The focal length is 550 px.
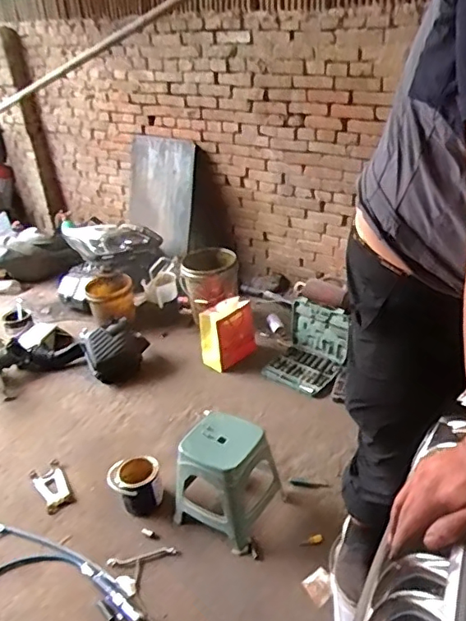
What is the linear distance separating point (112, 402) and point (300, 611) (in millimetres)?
1297

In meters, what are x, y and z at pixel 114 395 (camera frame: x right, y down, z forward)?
(-0.556, 0.402, 2.621)

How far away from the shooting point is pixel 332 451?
2.191 m

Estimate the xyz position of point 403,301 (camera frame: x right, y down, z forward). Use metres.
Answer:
(0.270, -0.013, 0.872)

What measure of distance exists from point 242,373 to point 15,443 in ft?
3.460

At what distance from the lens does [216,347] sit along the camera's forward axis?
2.753 meters

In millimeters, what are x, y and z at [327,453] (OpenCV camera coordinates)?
(374, 568, 2173)

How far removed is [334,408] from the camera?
7.874 ft

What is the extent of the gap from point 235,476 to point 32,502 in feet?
2.716

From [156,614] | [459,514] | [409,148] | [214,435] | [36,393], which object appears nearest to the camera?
[459,514]

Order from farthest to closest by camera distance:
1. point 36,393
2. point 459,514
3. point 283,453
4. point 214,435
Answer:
point 36,393 > point 283,453 > point 214,435 > point 459,514

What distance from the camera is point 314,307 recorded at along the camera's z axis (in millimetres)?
2717

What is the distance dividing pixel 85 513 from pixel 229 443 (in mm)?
624

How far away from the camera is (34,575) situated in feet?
6.016

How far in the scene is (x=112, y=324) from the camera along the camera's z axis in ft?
9.204

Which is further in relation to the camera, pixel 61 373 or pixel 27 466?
pixel 61 373

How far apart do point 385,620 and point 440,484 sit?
18.0 centimetres

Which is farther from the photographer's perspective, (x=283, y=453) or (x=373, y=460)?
(x=283, y=453)

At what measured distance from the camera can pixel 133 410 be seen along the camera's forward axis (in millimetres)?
2526

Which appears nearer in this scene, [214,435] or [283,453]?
[214,435]

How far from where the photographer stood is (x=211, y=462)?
1.780m

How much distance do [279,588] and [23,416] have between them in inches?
57.67

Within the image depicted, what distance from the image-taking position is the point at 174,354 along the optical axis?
110.47 inches
